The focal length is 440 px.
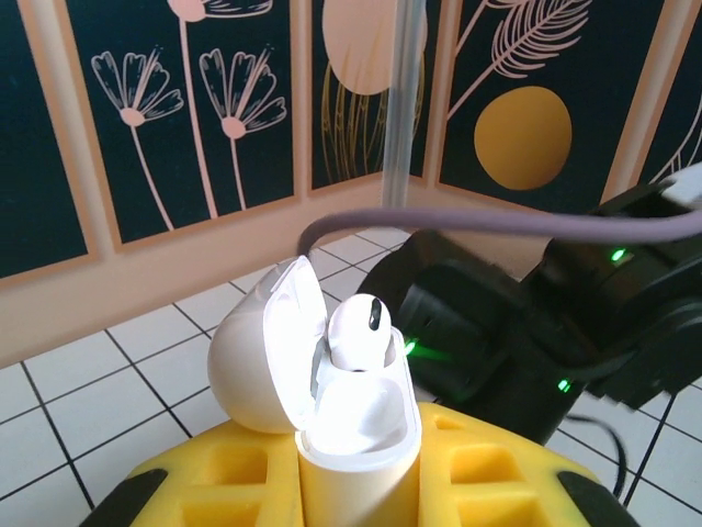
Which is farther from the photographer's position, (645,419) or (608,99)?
(608,99)

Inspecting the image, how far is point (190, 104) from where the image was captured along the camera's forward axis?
597 millimetres

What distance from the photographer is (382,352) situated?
10.1 centimetres

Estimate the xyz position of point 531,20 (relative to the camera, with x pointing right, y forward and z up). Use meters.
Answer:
(0.296, 0.696, 0.397)

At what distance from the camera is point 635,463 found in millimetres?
444

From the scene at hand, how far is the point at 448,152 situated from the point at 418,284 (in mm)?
748

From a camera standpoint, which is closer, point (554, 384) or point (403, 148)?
point (554, 384)

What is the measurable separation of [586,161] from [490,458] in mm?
759

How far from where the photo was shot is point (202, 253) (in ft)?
2.275

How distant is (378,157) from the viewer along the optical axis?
0.930 m

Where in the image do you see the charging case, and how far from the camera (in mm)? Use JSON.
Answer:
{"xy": [360, 434], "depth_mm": 77}

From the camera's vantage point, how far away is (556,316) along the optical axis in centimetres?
21.5

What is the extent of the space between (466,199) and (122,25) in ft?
2.124

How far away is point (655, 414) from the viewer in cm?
50.6

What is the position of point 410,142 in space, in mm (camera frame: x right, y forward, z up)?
(132, 924, 264)

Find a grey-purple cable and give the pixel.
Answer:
(461, 225)

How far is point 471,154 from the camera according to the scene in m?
0.844

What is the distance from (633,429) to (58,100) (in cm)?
74.9
